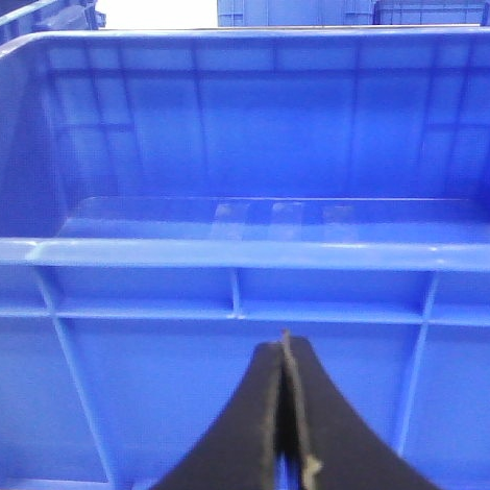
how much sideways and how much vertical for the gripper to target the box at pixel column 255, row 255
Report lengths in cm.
0.9 to the left, 0.6 up
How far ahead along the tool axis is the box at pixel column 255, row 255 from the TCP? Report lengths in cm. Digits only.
5.9
